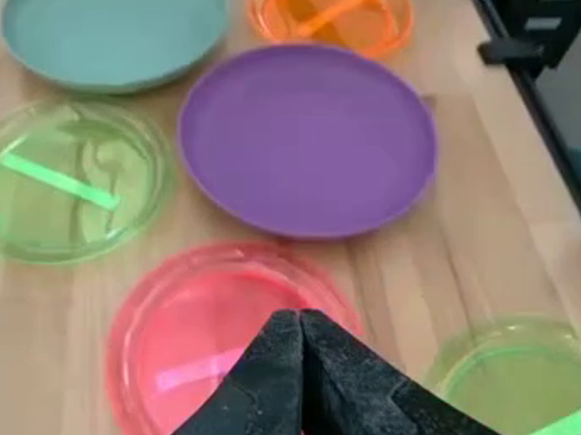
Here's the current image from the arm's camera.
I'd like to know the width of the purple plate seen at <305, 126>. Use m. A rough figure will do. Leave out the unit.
0.19
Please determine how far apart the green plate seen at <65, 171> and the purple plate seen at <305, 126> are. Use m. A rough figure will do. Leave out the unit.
0.19
